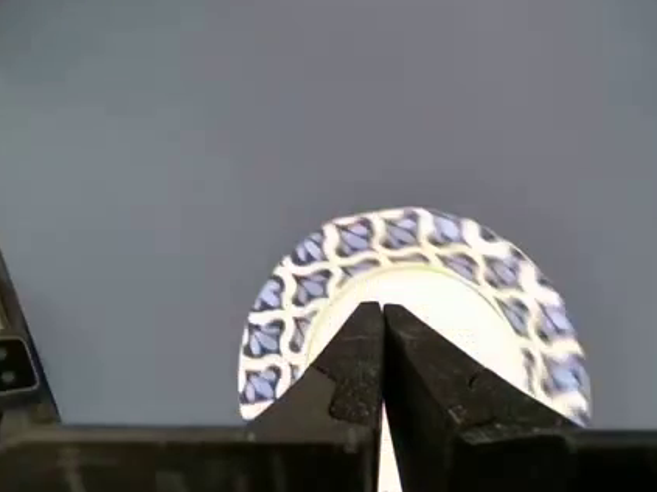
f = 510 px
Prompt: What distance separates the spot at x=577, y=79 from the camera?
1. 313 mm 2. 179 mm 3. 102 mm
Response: 1

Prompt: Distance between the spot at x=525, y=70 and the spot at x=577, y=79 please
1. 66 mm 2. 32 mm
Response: 2

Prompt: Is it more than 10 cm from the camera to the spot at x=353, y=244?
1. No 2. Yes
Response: 2

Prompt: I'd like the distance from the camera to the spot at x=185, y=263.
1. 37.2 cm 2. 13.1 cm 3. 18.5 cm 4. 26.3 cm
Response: 1

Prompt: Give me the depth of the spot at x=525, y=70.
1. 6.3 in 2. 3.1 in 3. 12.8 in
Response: 3

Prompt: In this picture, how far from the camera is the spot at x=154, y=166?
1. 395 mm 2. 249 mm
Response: 1

